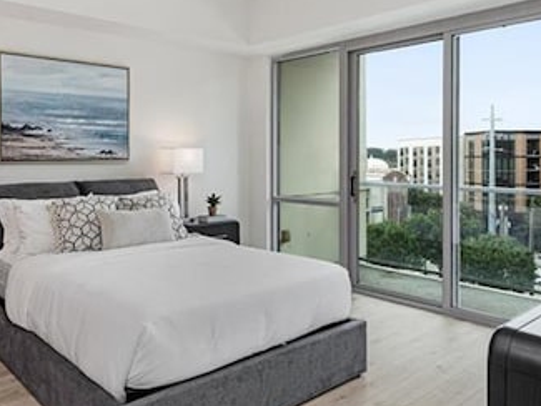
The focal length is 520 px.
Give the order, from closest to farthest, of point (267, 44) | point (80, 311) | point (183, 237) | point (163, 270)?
point (80, 311)
point (163, 270)
point (183, 237)
point (267, 44)

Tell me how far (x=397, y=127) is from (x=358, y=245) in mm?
1168

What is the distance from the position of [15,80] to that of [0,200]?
0.99 metres

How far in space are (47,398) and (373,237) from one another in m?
3.28

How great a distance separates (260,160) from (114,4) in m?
2.30

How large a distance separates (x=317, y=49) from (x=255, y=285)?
10.5 ft

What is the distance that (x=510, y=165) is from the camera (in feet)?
13.5

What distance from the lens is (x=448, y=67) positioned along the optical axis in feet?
14.1

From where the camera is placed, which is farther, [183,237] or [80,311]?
[183,237]

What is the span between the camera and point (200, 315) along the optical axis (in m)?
2.32

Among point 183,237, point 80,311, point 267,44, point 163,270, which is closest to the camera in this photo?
point 80,311

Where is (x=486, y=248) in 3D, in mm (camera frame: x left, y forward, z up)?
(-1652, 4330, -336)

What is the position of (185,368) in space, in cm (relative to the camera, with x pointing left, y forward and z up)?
(37, 227, -70)

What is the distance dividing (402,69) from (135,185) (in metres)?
2.55

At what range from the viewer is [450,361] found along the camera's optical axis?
3.52m

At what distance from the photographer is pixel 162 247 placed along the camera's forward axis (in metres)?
3.52

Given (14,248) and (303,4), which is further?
(303,4)

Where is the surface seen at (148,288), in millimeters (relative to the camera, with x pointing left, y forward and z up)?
(584, 2475, -403)

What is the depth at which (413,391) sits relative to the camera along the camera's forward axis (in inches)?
121

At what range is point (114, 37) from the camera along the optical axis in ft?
14.5

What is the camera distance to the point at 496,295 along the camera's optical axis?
4325 millimetres

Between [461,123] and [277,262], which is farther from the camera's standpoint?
[461,123]

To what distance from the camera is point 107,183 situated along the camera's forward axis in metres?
4.28
